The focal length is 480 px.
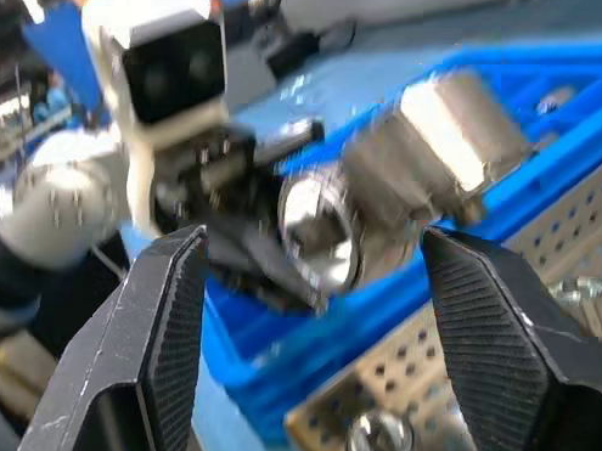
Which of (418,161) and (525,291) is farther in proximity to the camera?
(418,161)

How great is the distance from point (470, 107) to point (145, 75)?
0.377ft

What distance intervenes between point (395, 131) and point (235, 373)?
0.188 metres

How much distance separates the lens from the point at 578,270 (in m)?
0.294

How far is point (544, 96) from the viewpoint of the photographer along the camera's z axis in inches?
16.17

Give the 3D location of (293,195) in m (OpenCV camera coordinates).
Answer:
(-0.002, -0.009, 0.135)

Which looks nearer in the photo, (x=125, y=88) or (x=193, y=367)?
(x=193, y=367)

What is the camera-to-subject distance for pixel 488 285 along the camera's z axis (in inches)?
3.08

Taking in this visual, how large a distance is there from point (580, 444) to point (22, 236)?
0.848ft

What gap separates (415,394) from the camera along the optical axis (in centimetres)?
26.9

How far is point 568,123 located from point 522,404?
0.345 m

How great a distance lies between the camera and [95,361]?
6.1 cm

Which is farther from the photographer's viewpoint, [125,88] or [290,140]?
[290,140]

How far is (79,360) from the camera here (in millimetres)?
62

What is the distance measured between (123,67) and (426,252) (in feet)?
0.392

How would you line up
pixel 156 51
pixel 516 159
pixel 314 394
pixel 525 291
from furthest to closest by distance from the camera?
pixel 314 394 > pixel 156 51 > pixel 516 159 > pixel 525 291

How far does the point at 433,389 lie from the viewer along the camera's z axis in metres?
0.267

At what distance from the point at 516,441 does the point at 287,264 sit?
0.080 meters

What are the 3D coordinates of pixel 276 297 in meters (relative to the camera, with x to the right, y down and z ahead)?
(-0.008, 0.022, 0.146)

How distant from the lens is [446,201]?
103 mm

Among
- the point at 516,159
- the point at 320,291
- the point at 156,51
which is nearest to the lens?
the point at 516,159

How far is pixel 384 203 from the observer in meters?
0.110

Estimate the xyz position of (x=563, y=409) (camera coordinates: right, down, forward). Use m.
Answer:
(0.033, 0.023, 0.064)
